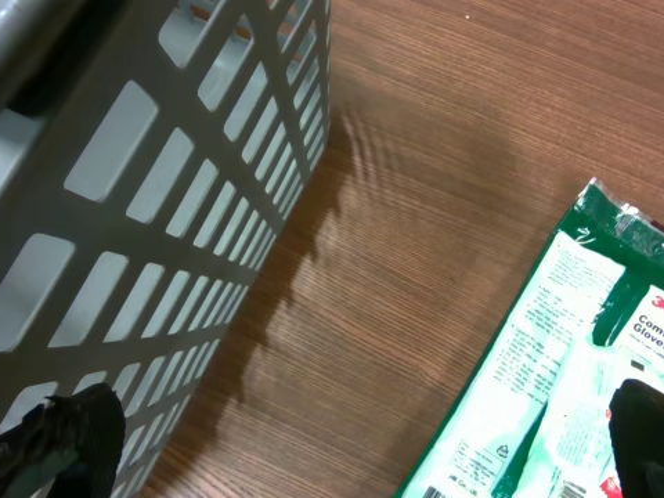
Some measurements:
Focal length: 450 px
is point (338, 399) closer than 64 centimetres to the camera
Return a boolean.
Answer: true
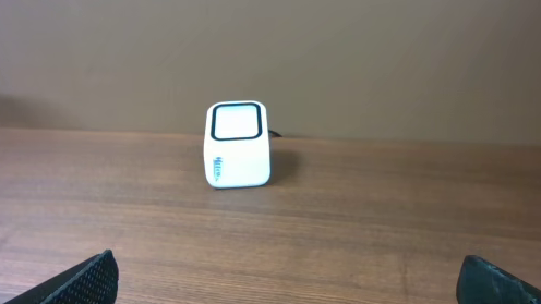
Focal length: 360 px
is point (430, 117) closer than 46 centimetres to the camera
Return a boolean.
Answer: false
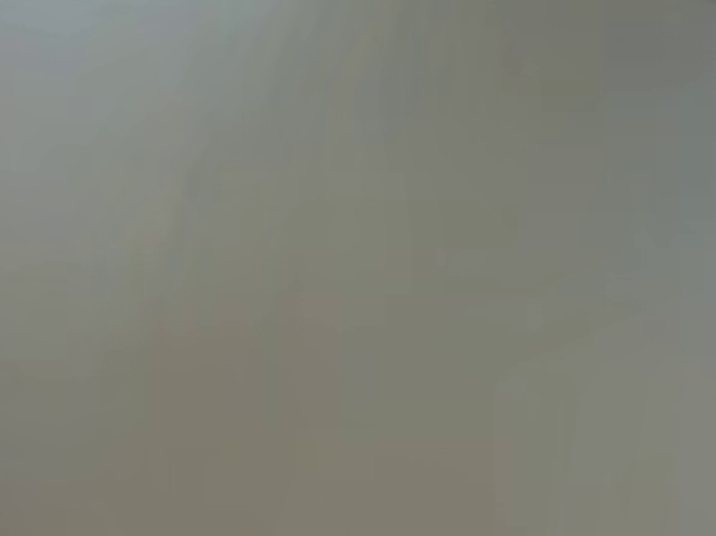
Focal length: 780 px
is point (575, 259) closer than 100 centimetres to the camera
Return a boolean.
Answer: true
